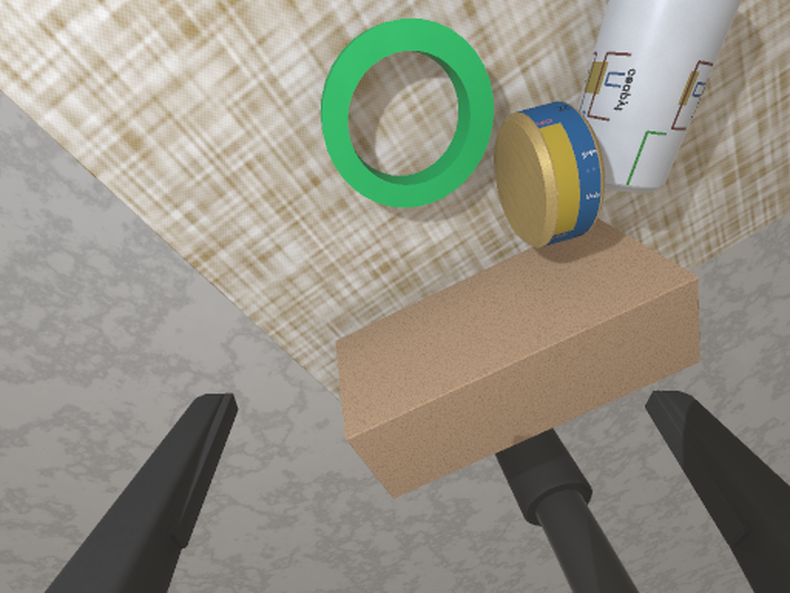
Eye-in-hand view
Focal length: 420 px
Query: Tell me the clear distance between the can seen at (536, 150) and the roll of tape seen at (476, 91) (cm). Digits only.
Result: 0.6
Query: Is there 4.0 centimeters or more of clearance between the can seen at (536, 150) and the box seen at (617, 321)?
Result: no
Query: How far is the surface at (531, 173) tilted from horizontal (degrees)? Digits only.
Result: 90
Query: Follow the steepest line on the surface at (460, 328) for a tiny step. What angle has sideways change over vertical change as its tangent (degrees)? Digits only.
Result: 0
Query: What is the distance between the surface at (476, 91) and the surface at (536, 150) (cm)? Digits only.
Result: 5.7
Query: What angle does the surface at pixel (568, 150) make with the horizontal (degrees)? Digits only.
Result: 36
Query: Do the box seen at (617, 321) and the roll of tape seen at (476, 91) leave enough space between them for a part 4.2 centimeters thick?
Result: yes
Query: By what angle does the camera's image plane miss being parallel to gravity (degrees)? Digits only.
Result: 58
